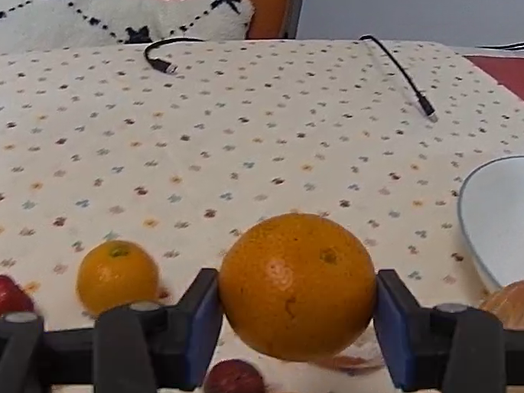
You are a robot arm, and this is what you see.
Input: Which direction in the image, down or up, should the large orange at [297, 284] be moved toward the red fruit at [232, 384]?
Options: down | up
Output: down
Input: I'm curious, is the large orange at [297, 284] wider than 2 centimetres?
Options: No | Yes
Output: Yes
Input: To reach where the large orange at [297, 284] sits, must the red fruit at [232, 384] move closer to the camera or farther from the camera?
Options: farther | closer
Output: closer
